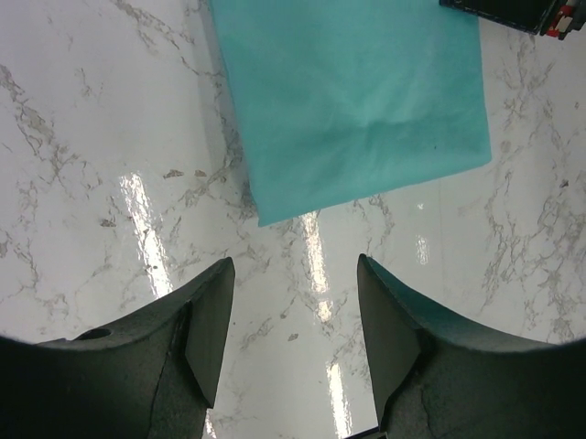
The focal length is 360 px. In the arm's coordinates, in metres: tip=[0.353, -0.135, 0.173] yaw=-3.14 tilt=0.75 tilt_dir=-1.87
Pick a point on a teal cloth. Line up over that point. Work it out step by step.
Teal cloth: pixel (359, 96)
Where the gripper would land: (245, 213)
Offset right in the picture ≈ 0.088 m
Offset up in the picture ≈ 0.094 m
Picture right, in the arm's axes = (cos(yaw), sin(yaw)) = (cos(-3.14), sin(-3.14)) = (-1.000, -0.002)
Picture up, in the arm's axes = (-sin(yaw), cos(yaw)) = (0.002, -1.000)
Move = offset right · picture right + offset up · picture up = 0.088 · (-1.000, -0.002) + 0.094 · (0.002, -1.000) = (-0.088, -0.094) m
Goal = tip + move = (0.353, -0.135) + (-0.088, -0.094) = (0.265, -0.229) m
Distance to move = √((-0.088)² + (-0.094)²) = 0.129 m
Lined up already (within 0.02 m)? 0.129 ≥ 0.02, so no
